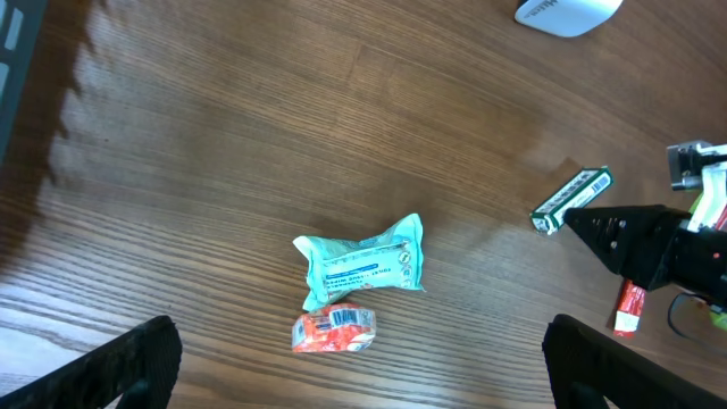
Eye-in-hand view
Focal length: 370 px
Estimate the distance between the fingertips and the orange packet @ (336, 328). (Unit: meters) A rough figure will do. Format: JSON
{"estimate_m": 0.25}

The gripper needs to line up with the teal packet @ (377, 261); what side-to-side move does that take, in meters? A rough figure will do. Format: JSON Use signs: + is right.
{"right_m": 0.01}

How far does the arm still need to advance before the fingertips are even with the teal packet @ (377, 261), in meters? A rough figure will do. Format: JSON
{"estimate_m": 0.21}

